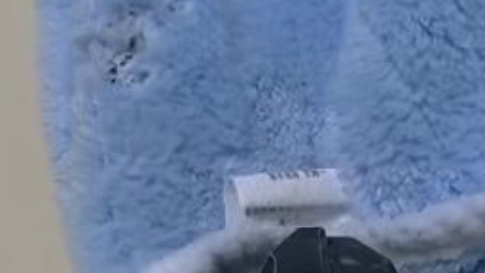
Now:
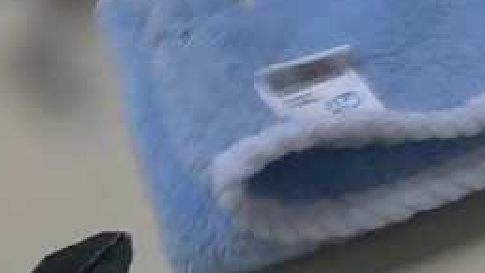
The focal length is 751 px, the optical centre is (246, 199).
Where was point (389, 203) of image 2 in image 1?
out of view
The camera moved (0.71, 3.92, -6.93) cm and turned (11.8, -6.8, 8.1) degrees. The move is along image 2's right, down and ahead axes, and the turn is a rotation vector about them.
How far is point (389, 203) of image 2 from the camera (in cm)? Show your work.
Match in image 1: out of view, so can't triangulate
Estimated depth ≈ 19.5 cm
